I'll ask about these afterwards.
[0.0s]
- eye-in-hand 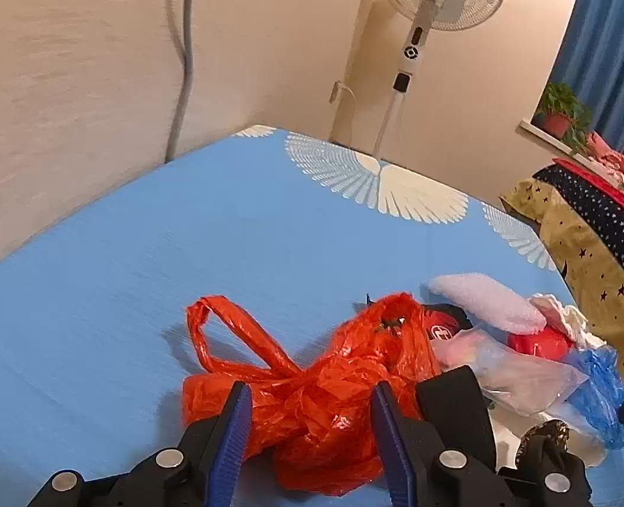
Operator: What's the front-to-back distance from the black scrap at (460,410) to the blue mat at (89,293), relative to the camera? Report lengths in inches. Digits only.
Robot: 2.2
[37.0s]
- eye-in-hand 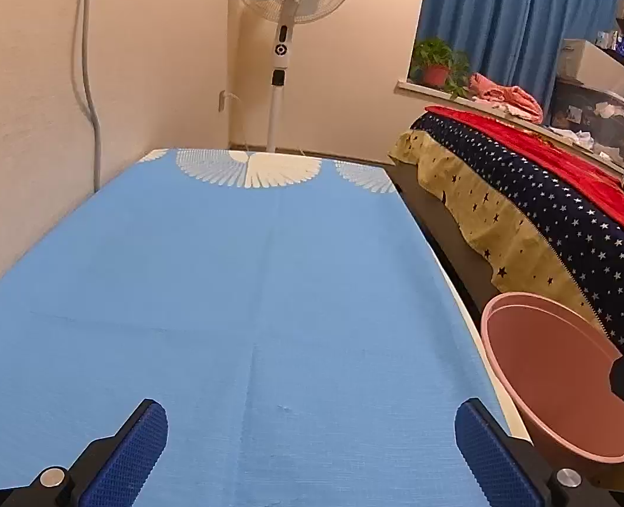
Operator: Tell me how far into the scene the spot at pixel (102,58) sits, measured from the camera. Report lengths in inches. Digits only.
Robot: 15.6
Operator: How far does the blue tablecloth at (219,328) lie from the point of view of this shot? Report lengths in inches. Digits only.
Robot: 10.8
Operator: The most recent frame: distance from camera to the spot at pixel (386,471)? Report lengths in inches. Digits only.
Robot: 7.3
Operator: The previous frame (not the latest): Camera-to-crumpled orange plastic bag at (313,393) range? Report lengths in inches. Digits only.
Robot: 5.1
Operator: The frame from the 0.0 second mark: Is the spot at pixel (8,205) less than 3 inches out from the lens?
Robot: No
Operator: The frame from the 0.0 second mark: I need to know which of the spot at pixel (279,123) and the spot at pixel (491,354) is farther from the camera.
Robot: spot at pixel (279,123)
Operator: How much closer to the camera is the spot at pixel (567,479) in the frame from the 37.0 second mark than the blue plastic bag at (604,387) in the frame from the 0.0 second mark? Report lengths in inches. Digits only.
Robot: 4.7
